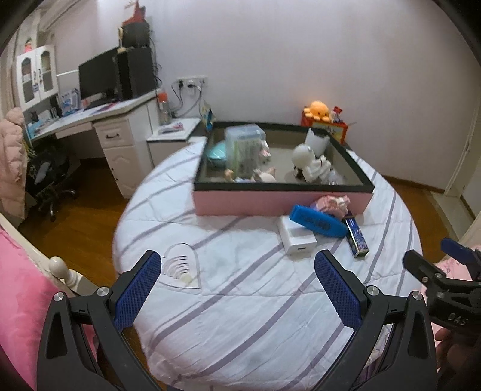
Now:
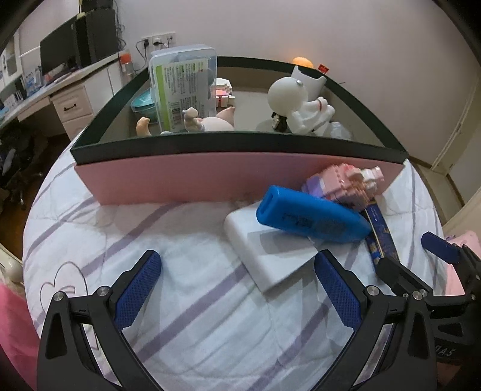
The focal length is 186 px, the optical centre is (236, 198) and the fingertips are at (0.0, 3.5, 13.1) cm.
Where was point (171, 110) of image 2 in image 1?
[238, 165]
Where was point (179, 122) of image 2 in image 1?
[241, 171]
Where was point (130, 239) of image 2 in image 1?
[221, 232]
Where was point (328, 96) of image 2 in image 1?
[331, 149]
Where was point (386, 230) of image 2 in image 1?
[359, 232]
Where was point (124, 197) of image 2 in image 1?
[216, 211]
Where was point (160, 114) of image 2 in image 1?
[230, 165]
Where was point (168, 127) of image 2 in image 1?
[235, 174]
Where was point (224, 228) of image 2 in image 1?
[272, 227]
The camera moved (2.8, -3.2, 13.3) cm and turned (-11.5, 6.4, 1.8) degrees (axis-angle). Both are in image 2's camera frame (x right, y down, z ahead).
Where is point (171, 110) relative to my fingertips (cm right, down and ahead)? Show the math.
Same point in image 1: (238, 165)
Lens distortion: too large to triangulate
Estimated depth ≈ 14.6 cm
Right of the camera ≈ -5.8 cm
Down from the camera ≈ -7.8 cm
Offset = (right, down, depth) - fingertips = (-5.8, -7.8, 14.6) - (0.0, 3.5, 13.1) = (-5.8, -11.3, 1.5) cm
Between the fingers? no
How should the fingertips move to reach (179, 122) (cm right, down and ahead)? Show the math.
Same point in image 1: (241, 171)
Lens distortion: too large to triangulate
Estimated depth ≈ 15.9 cm
Right of the camera ≈ -5.4 cm
Down from the camera ≈ -7.1 cm
Offset = (right, down, depth) - fingertips = (-5.4, -7.1, 15.9) - (0.0, 3.5, 13.1) = (-5.4, -10.6, 2.8) cm
Between the fingers? no
